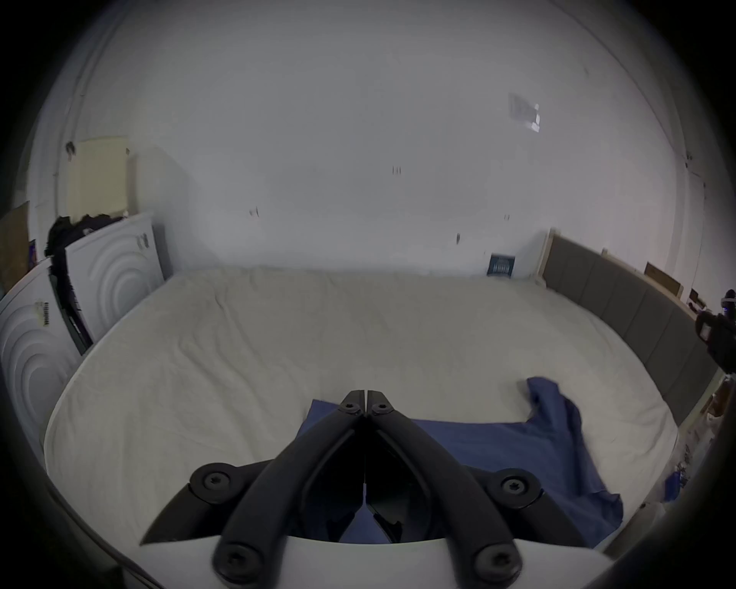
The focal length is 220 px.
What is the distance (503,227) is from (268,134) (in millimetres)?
1233

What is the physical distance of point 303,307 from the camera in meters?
0.648

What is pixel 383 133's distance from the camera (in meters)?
0.766

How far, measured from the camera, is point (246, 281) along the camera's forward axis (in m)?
0.780

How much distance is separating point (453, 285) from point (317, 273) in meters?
0.583

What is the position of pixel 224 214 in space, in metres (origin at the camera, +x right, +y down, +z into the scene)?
(-0.702, -0.397, 0.872)

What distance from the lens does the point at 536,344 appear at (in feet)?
1.756

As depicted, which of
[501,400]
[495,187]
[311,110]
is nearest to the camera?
[501,400]

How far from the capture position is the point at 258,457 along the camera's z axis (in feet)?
0.821

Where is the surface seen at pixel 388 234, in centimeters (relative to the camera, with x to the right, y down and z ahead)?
(9.4, -28.2, 97.6)

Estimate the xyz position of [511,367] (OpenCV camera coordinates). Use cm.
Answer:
(36.1, 18.2, 45.8)

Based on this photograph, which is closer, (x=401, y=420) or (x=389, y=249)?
(x=401, y=420)

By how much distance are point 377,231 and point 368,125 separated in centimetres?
48.4

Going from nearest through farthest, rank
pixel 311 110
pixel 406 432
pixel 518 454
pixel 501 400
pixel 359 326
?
pixel 406 432 < pixel 518 454 < pixel 501 400 < pixel 359 326 < pixel 311 110

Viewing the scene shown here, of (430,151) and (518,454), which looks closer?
(518,454)

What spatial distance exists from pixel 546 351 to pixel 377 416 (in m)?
0.689

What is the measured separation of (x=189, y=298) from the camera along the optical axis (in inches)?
24.38

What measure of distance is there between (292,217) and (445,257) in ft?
2.486

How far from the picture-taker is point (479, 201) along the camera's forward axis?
916mm

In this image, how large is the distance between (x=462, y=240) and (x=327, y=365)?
892 mm

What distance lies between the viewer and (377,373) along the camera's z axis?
1.444ft

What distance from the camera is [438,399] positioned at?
1.263 feet

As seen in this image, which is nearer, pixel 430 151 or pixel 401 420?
pixel 401 420
